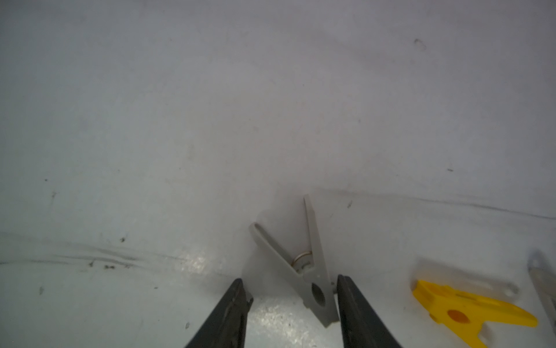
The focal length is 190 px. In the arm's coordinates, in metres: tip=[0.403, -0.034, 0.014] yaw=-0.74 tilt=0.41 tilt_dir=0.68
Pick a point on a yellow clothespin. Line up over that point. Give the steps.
Yellow clothespin: pixel (460, 309)
Spot straight below the gripper: (285, 282)
Error right in the image ~ 0.082 m
Error up in the image ~ -0.009 m
Image right, in the arm's axes = (cos(yaw), sin(yaw)) = (cos(-0.74), sin(-0.74)) = (0.738, -0.674)
Image up, in the arm's axes = (-sin(yaw), cos(yaw)) = (0.674, 0.738)
Move = error right * image right + error up * image up = 0.082 * (0.738, -0.674) + (-0.009) * (0.674, 0.738) = (0.054, -0.062) m
New position = tip + move = (0.403, -0.034) + (0.054, -0.062) = (0.457, -0.096) m
Length of the move = sqrt(0.054**2 + (-0.062)**2) = 0.082 m
Lined up before the move (within 0.02 m)? 0.082 >= 0.02, so no
